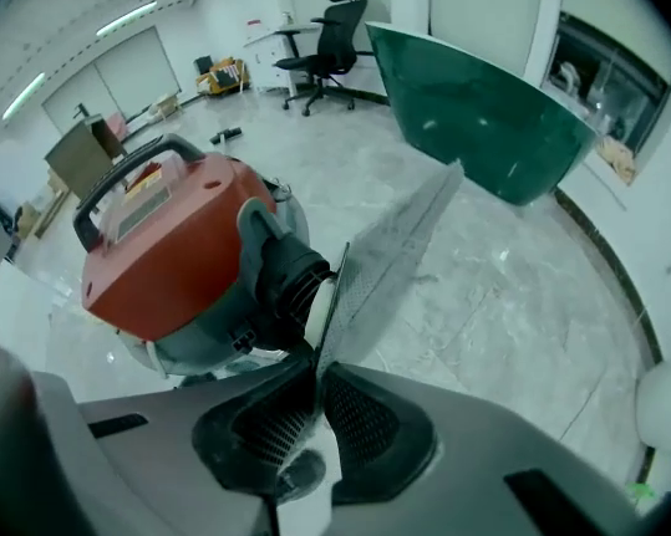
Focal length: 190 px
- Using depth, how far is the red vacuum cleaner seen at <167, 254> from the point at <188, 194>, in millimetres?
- 50mm
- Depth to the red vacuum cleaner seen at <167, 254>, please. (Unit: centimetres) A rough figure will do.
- 9cm
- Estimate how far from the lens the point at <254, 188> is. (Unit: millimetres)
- 156mm
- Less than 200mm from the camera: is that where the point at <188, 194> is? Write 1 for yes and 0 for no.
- 1
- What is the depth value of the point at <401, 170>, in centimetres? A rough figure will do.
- 84cm
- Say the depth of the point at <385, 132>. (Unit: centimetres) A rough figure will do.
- 108cm
